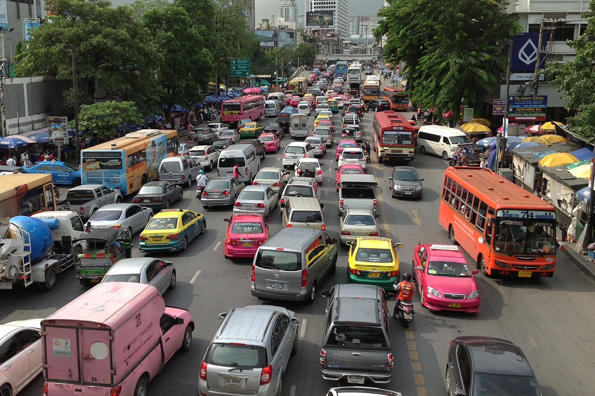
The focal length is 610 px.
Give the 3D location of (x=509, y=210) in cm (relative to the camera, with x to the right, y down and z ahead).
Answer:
(613, 36, 1775)

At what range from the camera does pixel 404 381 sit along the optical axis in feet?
40.6

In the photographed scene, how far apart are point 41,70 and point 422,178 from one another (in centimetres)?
2761

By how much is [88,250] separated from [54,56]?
28.0 meters

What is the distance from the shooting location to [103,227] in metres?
22.0

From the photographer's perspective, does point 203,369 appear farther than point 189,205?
No

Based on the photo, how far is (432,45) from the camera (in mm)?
46751

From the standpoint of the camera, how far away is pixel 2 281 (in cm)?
1703

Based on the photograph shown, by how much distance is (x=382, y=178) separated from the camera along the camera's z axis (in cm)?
3544

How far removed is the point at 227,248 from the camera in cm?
2031

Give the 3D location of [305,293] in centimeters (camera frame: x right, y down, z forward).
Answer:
(22, 250, 1599)

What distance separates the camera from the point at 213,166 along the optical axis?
40.3 meters

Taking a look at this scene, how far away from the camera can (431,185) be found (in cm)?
3380

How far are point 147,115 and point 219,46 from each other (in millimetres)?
19773

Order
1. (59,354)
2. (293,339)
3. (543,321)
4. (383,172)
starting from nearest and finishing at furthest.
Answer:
(59,354)
(293,339)
(543,321)
(383,172)

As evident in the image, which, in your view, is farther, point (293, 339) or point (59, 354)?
point (293, 339)

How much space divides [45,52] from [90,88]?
417 centimetres

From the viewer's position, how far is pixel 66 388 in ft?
33.9

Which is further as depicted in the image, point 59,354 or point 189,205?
point 189,205

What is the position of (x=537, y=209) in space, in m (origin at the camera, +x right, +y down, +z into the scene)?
(6.92, 0.34, 17.71)

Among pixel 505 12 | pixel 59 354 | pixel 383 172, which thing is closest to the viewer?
pixel 59 354

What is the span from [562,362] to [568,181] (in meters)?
11.6

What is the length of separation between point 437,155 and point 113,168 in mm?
22613
